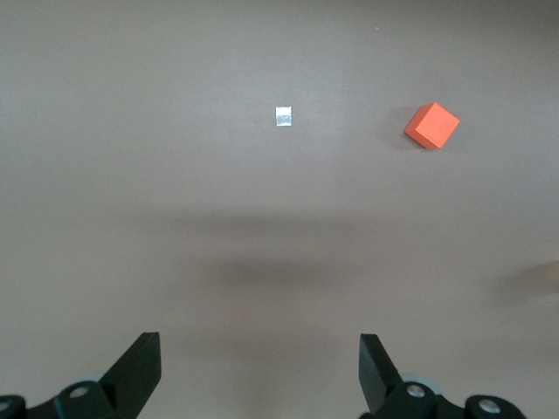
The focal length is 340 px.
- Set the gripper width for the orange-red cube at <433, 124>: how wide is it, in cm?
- 5.9 cm or so.
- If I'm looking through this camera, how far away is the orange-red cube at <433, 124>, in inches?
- Roughly 19.7 in from the viewpoint.
